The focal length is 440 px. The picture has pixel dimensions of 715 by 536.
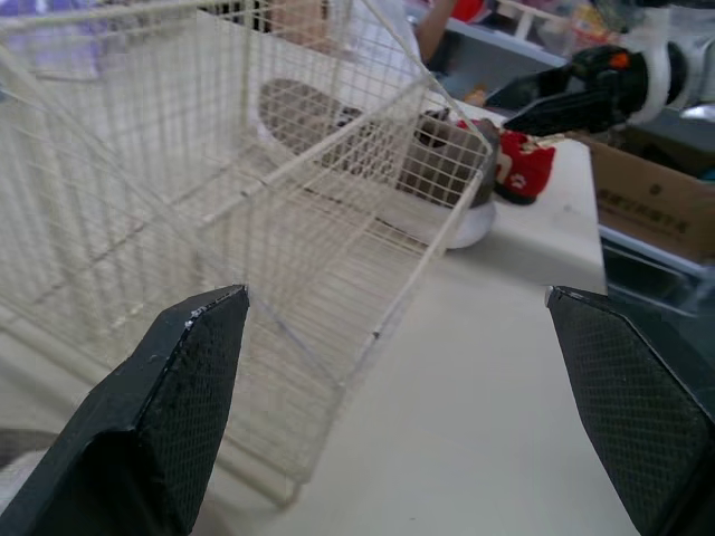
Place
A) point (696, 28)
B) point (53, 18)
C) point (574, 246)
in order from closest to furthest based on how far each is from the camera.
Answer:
point (53, 18) < point (696, 28) < point (574, 246)

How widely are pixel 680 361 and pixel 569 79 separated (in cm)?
36.2

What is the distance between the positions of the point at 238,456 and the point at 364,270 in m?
0.183

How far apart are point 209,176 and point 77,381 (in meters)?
0.232

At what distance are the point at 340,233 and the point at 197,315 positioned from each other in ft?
1.046

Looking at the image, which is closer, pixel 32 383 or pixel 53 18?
pixel 53 18

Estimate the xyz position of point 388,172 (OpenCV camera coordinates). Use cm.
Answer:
(2.5, -8.5, 39.2)

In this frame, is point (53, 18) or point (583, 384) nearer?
point (583, 384)

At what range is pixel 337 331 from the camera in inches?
12.41

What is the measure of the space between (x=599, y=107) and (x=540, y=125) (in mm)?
43

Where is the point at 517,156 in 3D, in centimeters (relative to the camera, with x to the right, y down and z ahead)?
(17.8, -12.5, 49.6)

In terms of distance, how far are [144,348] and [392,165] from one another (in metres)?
0.342

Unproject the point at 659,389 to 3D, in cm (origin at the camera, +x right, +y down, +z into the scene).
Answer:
(4.4, 1.8, 6.3)

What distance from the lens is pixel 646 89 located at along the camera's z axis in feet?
1.084

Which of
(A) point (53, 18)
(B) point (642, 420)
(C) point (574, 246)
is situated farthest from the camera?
(C) point (574, 246)

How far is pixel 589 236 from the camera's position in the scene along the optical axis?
0.502 m

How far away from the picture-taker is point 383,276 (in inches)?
14.58

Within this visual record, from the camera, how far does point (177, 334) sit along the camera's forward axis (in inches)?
2.75

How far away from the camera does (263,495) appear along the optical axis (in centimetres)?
22.0

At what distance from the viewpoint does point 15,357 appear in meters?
0.247

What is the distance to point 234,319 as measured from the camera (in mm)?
90

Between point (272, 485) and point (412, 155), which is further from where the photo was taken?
point (412, 155)

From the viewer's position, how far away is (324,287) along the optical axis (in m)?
0.345
